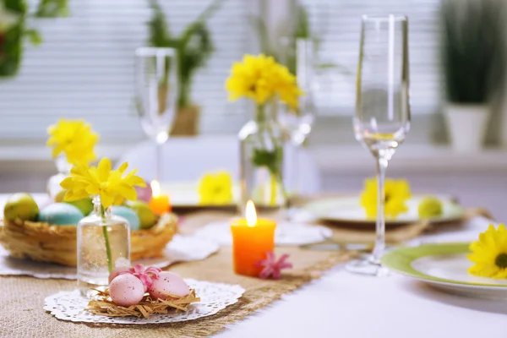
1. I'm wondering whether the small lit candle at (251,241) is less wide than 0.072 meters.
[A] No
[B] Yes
B
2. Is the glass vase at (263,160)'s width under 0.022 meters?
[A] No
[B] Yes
A
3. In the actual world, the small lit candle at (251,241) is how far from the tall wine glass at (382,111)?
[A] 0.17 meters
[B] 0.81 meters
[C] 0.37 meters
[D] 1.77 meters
A
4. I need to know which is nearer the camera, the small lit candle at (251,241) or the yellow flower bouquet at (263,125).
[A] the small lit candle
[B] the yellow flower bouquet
A
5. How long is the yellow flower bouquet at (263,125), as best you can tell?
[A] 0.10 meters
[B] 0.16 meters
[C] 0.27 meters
B
